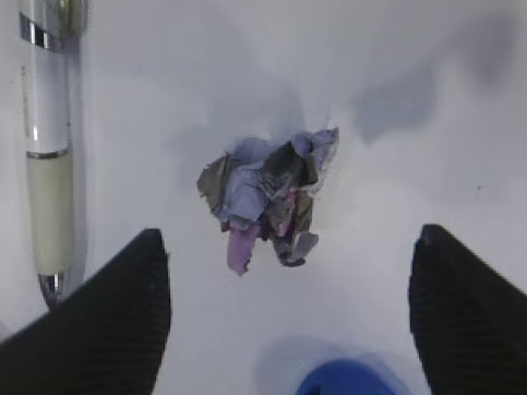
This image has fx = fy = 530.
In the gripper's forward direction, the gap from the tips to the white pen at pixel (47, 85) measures 0.051 m.
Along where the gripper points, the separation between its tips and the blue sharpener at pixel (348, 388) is 0.024 m.
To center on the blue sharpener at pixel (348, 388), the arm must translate right.
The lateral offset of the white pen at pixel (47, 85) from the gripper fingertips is 0.069 m to the left.
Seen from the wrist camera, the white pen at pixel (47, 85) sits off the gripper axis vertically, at 0.020 m up.
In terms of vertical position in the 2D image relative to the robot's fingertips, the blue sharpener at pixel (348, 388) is further down.
